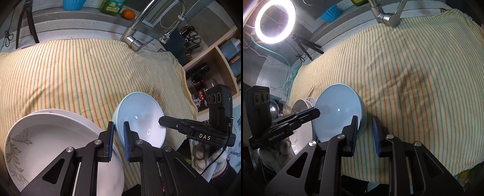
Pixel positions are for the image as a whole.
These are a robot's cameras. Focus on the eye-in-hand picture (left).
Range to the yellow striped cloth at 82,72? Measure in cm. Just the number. 19
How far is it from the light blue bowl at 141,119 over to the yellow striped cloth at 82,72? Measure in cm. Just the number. 16
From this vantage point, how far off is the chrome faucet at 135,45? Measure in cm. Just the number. 28
